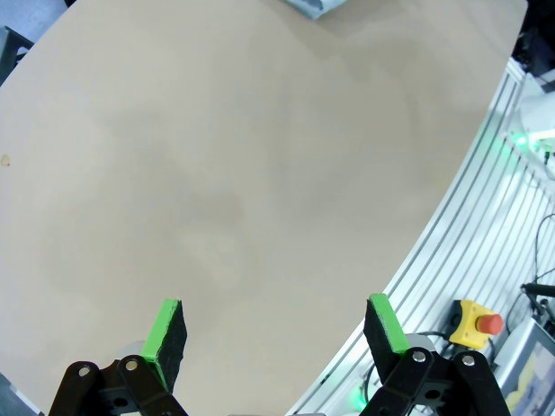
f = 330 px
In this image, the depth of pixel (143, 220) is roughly 0.35 m.
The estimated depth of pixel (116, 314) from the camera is 0.33 m.
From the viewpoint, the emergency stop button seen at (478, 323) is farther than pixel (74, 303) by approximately 0.14 m.
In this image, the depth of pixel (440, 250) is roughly 0.54 m.
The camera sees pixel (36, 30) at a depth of 1.11 m.
